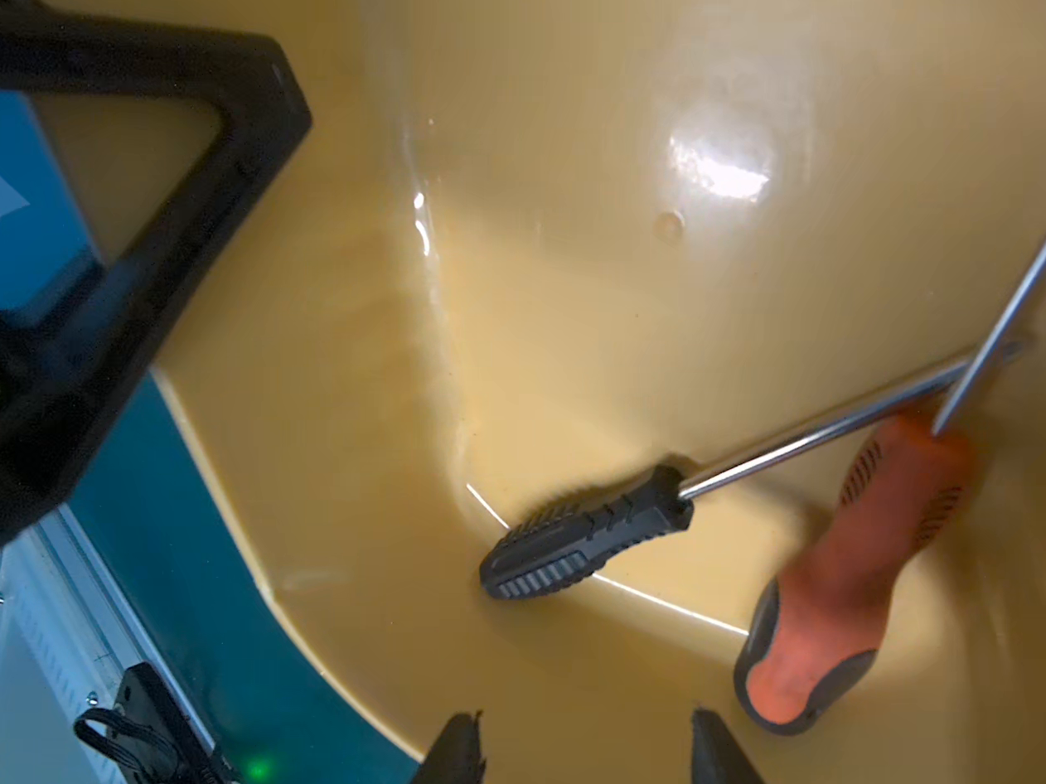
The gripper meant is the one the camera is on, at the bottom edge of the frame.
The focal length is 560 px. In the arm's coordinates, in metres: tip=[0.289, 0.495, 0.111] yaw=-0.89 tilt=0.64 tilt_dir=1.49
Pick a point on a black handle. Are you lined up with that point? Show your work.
Black handle: pixel (585, 529)
Going straight down, the gripper lands at: (690, 639)
Gap right in the image: about -0.022 m
Gap up in the image: about 0.030 m
Image right, in the arm's axes = (cos(yaw), sin(yaw)) = (cos(-0.89), sin(-0.89)) = (0.629, -0.777)
Image up, in the arm's axes = (-sin(yaw), cos(yaw)) = (0.777, 0.629)
Move = gap right * image right + gap up * image up = -0.022 * (0.629, -0.777) + 0.030 * (0.777, 0.629) = (0.009, 0.036) m
Target = tip + move = (0.289, 0.495) + (0.009, 0.036) = (0.298, 0.531) m
Length of the move = sqrt(0.009^2 + 0.036^2) = 0.037 m
Lined up (within 0.02 m)? 0.037 >= 0.02, so no
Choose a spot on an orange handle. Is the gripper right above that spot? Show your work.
Orange handle: pixel (854, 571)
Going straight down, the gripper lands at: (690, 639)
Gap right in the image: about 0.041 m
Gap up in the image: about 0.027 m
Image right, in the arm's axes = (cos(yaw), sin(yaw)) = (cos(-0.89), sin(-0.89)) = (0.629, -0.777)
Image up, in the arm's axes = (-sin(yaw), cos(yaw)) = (0.777, 0.629)
Move = gap right * image right + gap up * image up = 0.041 * (0.629, -0.777) + 0.027 * (0.777, 0.629) = (0.047, -0.015) m
Target = tip + move = (0.289, 0.495) + (0.047, -0.015) = (0.336, 0.480) m
Length of the move = sqrt(0.047^2 + (-0.015)^2) = 0.049 m
Lined up (within 0.02 m)? 0.049 >= 0.02, so no
